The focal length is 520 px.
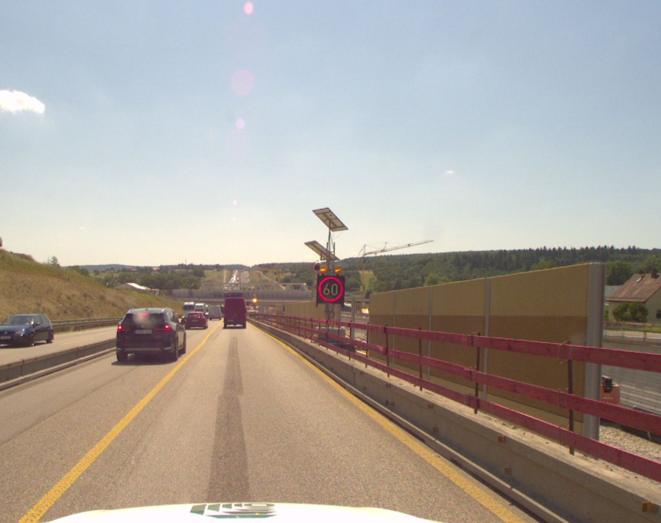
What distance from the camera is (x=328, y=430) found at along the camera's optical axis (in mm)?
6382

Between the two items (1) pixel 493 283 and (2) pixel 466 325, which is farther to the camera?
(2) pixel 466 325

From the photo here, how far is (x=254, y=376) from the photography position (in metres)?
11.5

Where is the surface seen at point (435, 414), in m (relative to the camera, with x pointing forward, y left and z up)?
(6.01, -1.13, -1.70)

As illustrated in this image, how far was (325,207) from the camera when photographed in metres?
25.9

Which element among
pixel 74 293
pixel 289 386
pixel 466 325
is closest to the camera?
pixel 289 386

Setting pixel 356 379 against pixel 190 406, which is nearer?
pixel 190 406

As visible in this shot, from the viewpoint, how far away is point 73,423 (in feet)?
20.6

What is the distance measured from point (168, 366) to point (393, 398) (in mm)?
8046

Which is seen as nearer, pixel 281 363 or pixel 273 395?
pixel 273 395

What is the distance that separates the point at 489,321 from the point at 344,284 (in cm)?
903

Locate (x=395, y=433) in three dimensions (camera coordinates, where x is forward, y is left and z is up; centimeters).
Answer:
(645, -75, -207)

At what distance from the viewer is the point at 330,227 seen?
2726 centimetres

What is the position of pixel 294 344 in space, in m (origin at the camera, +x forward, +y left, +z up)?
(20.22, 1.50, -3.23)

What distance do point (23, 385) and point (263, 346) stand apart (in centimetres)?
1213

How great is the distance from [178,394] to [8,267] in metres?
54.5

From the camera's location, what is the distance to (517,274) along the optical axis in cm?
1676

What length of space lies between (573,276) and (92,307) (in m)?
63.0

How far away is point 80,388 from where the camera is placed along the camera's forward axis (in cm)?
930

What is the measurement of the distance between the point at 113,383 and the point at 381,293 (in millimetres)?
21975

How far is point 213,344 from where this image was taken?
2266 centimetres

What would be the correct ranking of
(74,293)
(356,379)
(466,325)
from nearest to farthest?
(356,379), (466,325), (74,293)

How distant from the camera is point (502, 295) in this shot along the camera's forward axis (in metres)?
17.5
